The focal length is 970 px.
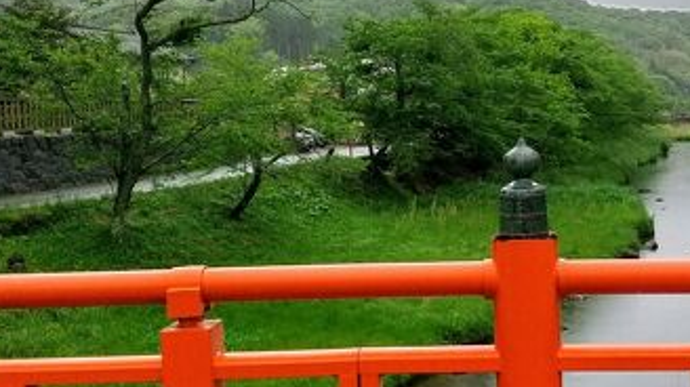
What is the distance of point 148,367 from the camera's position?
13.8 ft

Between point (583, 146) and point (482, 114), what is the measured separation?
9.82 metres

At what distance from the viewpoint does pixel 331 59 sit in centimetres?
2674

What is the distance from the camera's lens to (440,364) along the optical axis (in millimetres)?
4073

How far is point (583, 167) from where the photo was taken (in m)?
37.7

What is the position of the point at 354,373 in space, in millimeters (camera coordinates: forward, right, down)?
(4136, 45, 754)

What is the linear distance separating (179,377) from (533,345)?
1473mm

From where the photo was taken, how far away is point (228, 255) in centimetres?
1907

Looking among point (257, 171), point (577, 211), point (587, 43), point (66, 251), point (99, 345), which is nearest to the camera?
point (99, 345)

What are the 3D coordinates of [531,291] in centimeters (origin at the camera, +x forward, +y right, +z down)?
(398, 77, 41)

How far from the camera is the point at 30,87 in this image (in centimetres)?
1771

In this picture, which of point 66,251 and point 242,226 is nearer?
point 66,251

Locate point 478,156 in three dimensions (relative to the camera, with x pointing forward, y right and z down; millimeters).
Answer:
(29996, 4162, -1143)

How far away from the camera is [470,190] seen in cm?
2897

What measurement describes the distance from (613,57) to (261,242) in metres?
32.0

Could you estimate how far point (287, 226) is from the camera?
2211 centimetres

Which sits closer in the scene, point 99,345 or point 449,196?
point 99,345

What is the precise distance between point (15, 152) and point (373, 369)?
21.8m

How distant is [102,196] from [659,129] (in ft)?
176

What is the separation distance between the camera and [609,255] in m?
21.0

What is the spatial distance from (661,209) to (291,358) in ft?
92.7

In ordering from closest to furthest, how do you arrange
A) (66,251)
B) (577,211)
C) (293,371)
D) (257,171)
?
(293,371)
(66,251)
(257,171)
(577,211)
